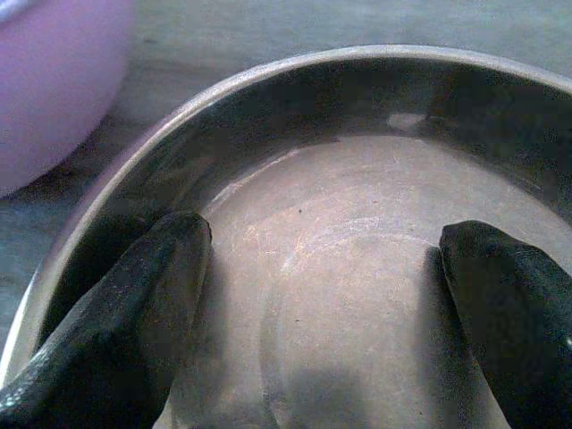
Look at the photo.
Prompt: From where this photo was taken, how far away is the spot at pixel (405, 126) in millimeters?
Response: about 114 millimetres

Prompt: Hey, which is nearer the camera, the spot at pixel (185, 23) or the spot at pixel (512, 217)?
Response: the spot at pixel (512, 217)

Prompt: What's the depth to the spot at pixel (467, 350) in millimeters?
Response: about 94 millimetres

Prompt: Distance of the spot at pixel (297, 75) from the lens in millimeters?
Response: about 101 millimetres

